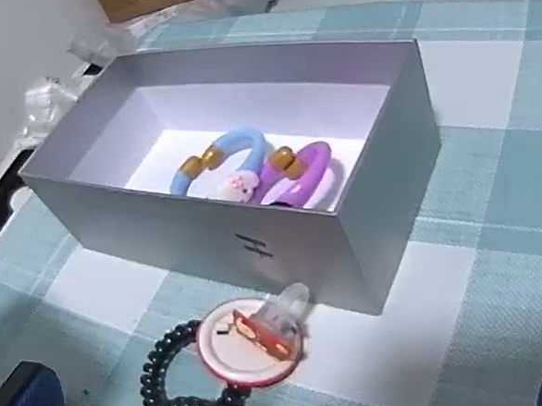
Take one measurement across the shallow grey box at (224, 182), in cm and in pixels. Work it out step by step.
Real size ~ 11.5 cm
Opposite edges: (205, 276), (254, 46)
Size in pixels = sqrt((254 - 205)**2 + (276 - 46)**2) = 235 px
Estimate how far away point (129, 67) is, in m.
0.320
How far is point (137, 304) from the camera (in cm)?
26.8
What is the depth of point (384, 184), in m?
0.211
